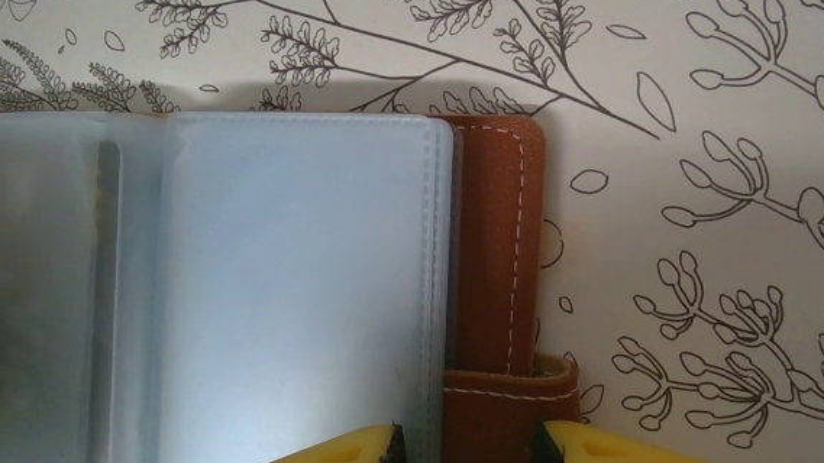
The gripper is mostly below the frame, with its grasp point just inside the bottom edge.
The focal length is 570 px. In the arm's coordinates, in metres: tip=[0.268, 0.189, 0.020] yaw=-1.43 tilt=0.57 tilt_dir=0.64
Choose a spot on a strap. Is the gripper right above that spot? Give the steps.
Strap: pixel (511, 387)
Where the gripper would land: (471, 449)
Gap right in the image ≈ 0.006 m
Gap up in the image ≈ 0.010 m
Image right, in the arm's axes = (cos(yaw), sin(yaw)) = (cos(-1.43), sin(-1.43)) = (0.140, -0.990)
Image up, in the arm's axes = (-sin(yaw), cos(yaw)) = (0.990, 0.140)
Move = gap right * image right + gap up * image up = 0.006 * (0.140, -0.990) + 0.010 * (0.990, 0.140) = (0.011, -0.005) m
New position = tip + move = (0.268, 0.189) + (0.011, -0.005) = (0.279, 0.184) m
Distance to move = sqrt(0.011^2 + (-0.005)^2) = 0.012 m
Lined up (within 0.02 m)? 0.012 < 0.02, so yes
